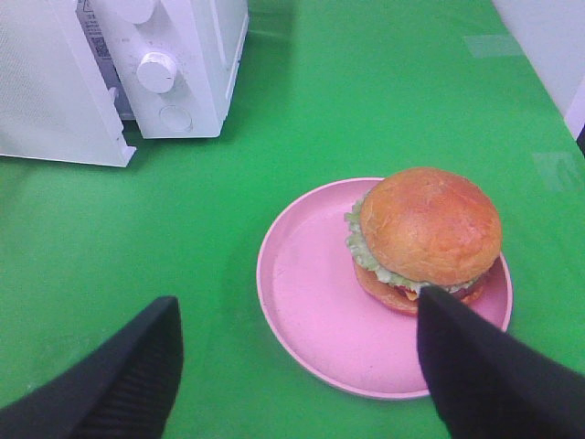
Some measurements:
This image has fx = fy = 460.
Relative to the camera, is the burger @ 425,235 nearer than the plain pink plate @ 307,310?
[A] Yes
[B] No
[A] Yes
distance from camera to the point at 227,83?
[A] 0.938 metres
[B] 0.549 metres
[B] 0.549 metres
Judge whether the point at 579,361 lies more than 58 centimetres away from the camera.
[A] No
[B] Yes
[A] No
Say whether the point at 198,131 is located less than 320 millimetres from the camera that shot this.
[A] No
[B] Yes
[A] No
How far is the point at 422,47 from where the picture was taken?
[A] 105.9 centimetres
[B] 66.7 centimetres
[B] 66.7 centimetres
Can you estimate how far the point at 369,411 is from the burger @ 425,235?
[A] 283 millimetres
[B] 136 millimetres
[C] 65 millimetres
[B] 136 millimetres
